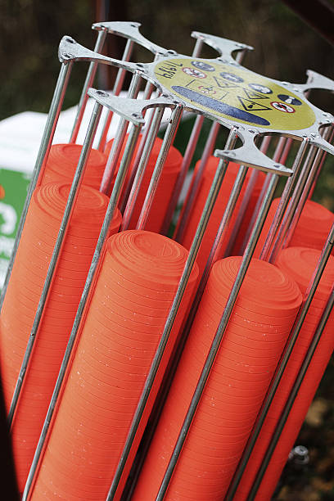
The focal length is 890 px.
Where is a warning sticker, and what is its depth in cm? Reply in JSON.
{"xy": [233, 93], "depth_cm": 112.9}
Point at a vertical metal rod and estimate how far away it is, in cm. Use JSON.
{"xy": [55, 255], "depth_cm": 102.1}
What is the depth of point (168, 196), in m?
1.243
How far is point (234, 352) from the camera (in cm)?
100.3
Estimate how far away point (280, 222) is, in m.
1.117
